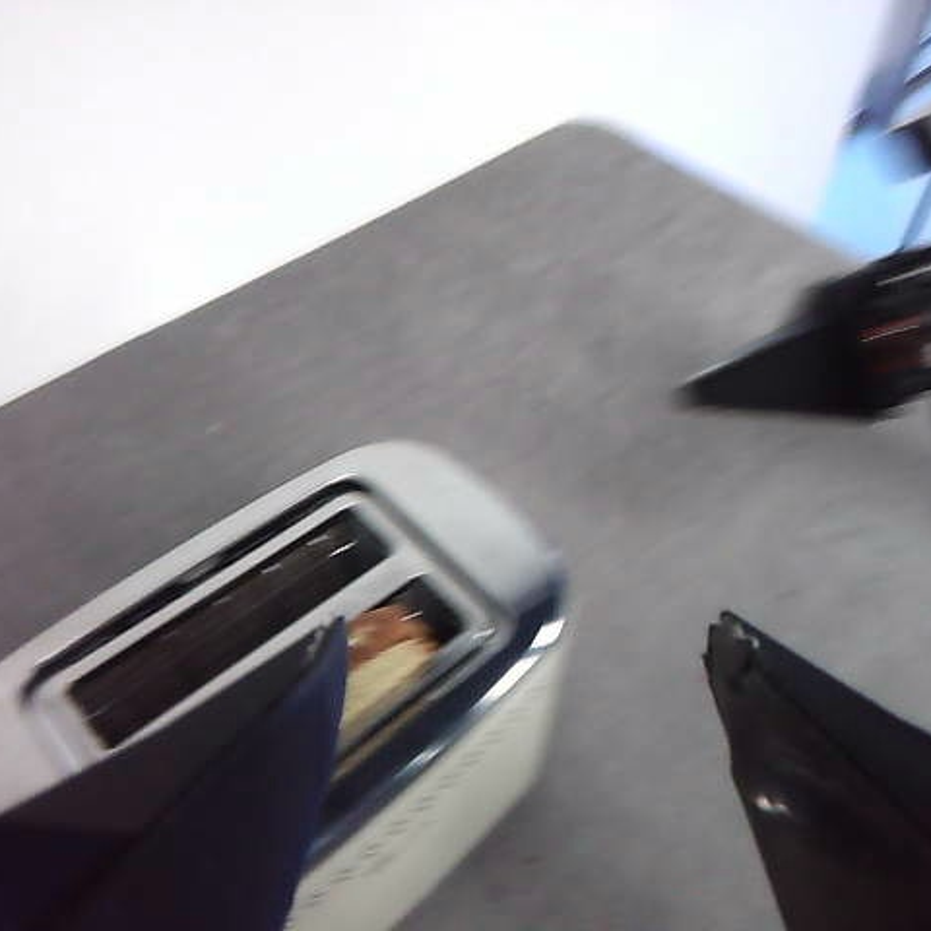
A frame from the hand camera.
Your fingertips get to the bread located at [383, 660] if you move the hand six centimetres left, thirteen centimetres down and twenty centimetres forward.
The side-to-side move that centers the gripper on the toaster located at [458, 565] is three centimetres left.
Only counting the approach direction, the toaster located at [458, 565] is forward of the fingertip plane by twenty-five centimetres.
